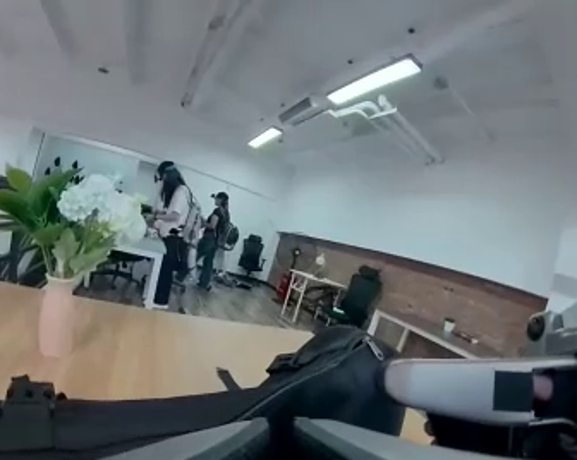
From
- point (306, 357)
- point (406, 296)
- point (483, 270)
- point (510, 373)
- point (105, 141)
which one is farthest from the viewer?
point (105, 141)

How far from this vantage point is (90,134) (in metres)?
4.453

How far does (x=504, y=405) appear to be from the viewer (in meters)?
0.083

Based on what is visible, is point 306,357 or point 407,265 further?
point 407,265

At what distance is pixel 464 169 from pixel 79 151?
6657mm

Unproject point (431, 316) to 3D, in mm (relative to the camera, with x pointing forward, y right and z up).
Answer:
(2676, 1677, -929)

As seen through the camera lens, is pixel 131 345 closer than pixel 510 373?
No

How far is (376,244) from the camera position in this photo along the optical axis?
360.7cm

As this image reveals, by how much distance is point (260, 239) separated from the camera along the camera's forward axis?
5.522 meters

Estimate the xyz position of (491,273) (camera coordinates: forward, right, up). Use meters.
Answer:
(2.271, 2.080, -0.339)

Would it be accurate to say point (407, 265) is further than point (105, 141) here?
No

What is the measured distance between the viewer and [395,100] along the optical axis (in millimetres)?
2994

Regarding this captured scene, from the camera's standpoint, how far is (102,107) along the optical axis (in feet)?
14.779

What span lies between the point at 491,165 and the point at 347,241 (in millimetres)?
2229

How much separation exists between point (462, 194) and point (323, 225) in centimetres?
235.7

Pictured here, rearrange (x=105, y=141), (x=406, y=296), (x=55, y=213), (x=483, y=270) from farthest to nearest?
(x=105, y=141) → (x=406, y=296) → (x=483, y=270) → (x=55, y=213)

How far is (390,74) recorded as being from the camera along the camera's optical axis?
2.261 m

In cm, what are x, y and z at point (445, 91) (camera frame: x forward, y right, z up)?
(241.9, 157.1, 147.4)

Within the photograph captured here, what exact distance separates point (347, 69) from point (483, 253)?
2637 mm

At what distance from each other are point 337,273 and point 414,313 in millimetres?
1469

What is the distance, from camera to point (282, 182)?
5950mm

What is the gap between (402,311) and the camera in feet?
9.804

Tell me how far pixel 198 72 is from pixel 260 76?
1.007 meters
